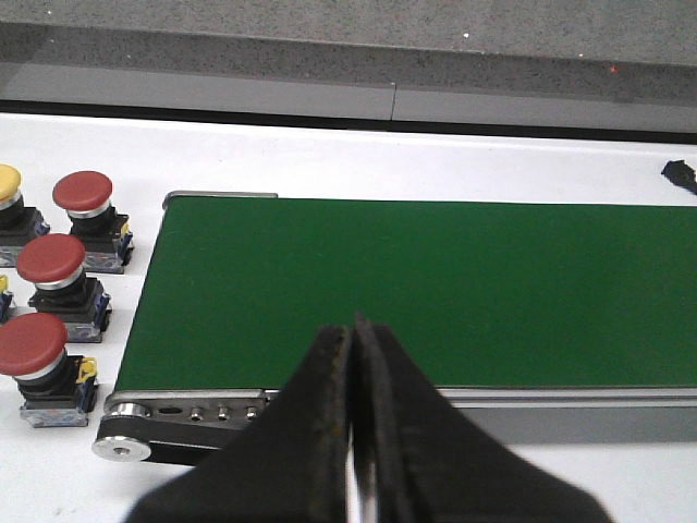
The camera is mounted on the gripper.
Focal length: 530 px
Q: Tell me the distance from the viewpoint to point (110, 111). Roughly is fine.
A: Approximately 0.55 m.
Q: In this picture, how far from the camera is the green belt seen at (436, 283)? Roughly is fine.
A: The camera is 0.34 m from the green belt seen at (436, 283).
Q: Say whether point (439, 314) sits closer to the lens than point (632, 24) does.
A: Yes.
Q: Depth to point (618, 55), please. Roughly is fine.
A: Its depth is about 0.52 m.
